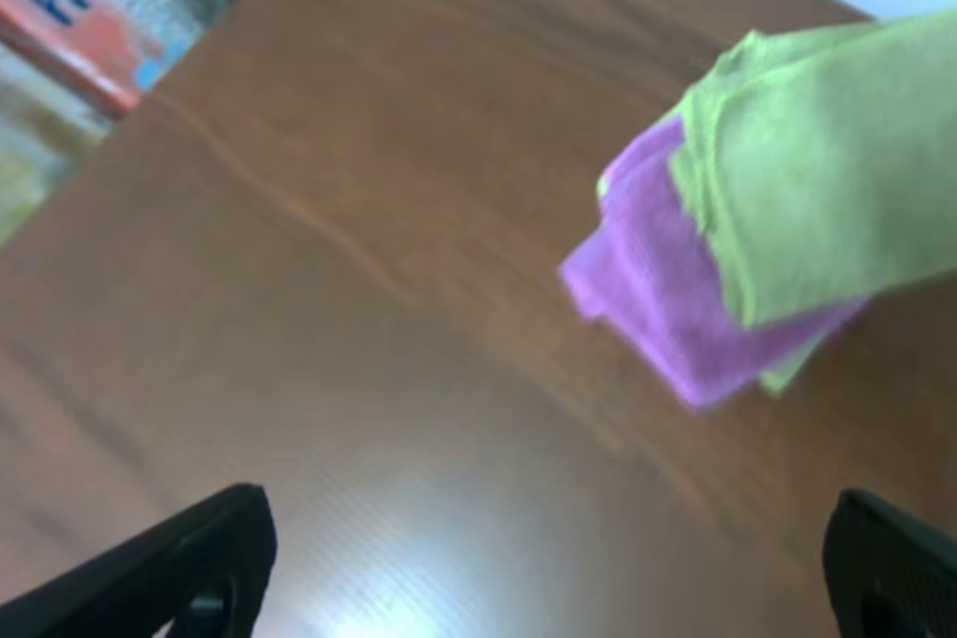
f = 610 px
Looking down the gripper's axis, the fingertips are behind the purple cloth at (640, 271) by 0.201 m.
Measured left/right from the fingertips, the purple cloth sits 0.047 m to the right.
